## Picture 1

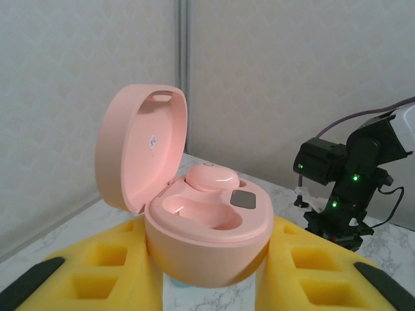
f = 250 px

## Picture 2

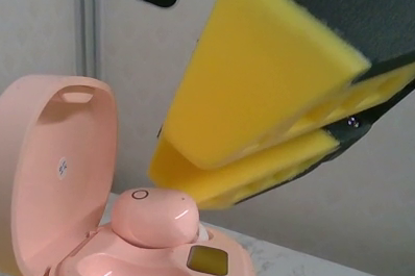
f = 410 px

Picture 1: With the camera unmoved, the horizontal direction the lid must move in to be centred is right.
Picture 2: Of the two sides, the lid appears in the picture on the left.
